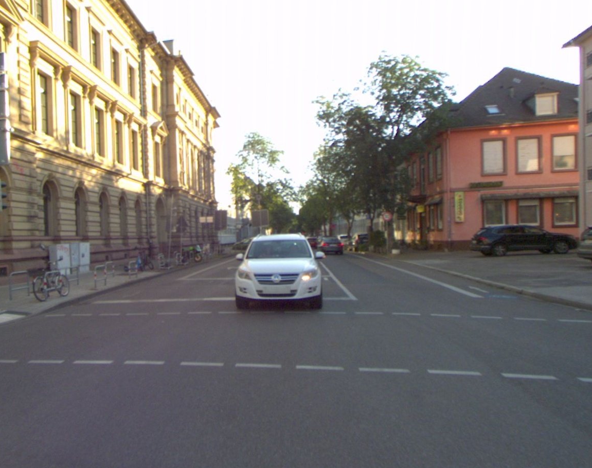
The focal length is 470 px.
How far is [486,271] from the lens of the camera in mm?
20550

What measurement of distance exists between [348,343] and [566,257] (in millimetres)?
20790

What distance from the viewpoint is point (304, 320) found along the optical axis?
9366 mm

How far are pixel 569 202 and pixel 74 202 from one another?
106ft

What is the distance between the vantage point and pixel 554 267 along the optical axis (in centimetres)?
2110

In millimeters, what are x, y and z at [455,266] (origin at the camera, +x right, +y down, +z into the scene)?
(6680, 1515, 23510)

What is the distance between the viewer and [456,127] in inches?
1361

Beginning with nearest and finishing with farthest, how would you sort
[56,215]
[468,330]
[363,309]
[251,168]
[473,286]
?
1. [468,330]
2. [363,309]
3. [473,286]
4. [56,215]
5. [251,168]

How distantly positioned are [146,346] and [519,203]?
3270 cm

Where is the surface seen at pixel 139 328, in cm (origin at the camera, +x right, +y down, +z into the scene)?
(-312, 187, 869)

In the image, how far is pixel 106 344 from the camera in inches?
289

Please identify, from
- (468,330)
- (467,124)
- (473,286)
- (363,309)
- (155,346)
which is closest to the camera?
(155,346)

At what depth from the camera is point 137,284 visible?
17329 millimetres

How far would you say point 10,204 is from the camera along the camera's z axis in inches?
602

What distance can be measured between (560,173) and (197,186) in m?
28.7

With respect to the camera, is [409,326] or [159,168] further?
[159,168]

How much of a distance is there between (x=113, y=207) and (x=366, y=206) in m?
24.1

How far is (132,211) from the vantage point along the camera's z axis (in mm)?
29419

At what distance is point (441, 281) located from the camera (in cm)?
1775

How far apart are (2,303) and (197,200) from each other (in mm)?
29085

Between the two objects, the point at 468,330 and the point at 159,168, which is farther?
the point at 159,168

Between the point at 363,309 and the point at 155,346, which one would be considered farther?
the point at 363,309

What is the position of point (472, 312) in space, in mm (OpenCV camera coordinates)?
(3493, 1685, 11093)
